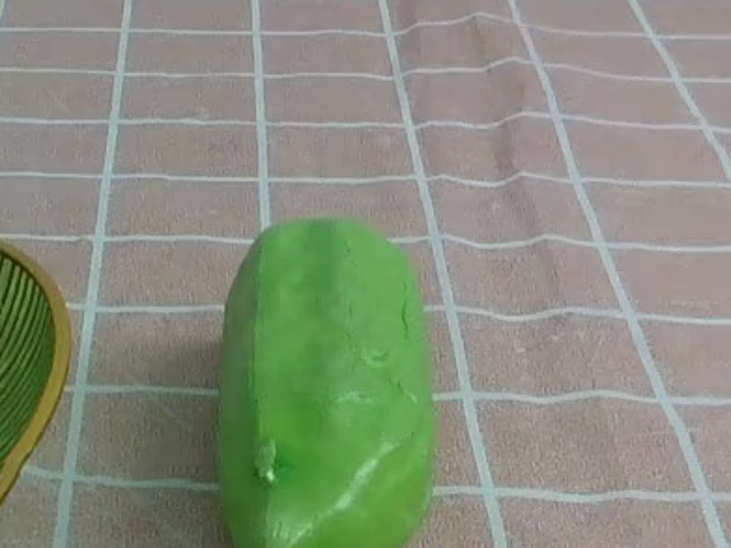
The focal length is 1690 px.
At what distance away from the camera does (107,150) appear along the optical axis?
0.515 meters

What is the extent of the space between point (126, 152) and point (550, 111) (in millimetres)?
137

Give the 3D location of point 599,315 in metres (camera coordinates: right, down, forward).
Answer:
(0.060, 0.011, 0.452)

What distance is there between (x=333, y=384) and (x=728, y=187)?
220 mm

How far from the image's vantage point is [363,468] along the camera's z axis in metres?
0.321

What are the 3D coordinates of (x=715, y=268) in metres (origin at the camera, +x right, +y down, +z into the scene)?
(0.092, -0.001, 0.475)

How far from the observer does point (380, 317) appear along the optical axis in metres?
0.356

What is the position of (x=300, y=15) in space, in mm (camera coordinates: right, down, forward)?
(-24, -91, 615)

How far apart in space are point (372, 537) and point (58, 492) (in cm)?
8.0

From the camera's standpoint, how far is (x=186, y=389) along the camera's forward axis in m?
0.406

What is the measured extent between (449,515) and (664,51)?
275 millimetres

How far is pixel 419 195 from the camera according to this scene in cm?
50.4

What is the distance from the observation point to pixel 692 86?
0.579 metres

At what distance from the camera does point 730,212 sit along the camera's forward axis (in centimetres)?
50.3

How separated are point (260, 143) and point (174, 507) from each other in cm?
18.5

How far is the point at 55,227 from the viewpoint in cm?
47.1

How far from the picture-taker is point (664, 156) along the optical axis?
1.751ft
